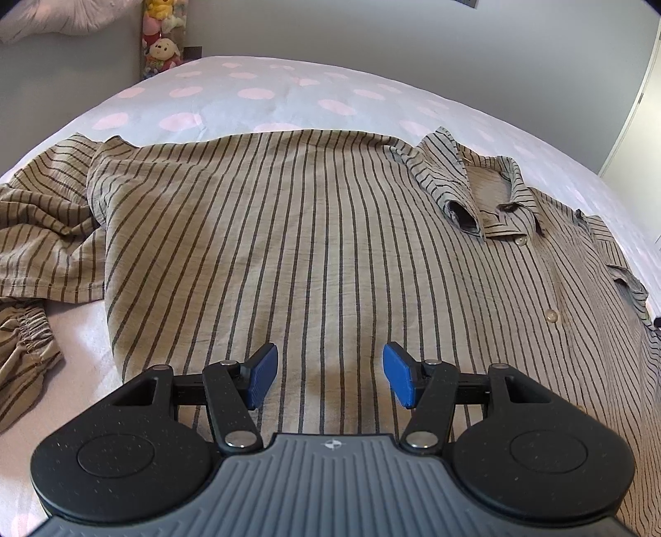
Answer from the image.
[request] How far is the spot at (361, 400) from where the picture was taken?
[reply] 16.9 centimeters
[request] The polka-dot bedspread seen at (256, 94) is how far from the camera?
[reply] 48.7 centimeters
[request] What's the range from the camera to the spot at (138, 312)?
[reply] 15.8 centimeters
[request] Say the depth of the striped shirt seen at (322, 248).
[reply] 24.7 centimeters
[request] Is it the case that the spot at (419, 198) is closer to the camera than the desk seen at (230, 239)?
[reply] desk not visible
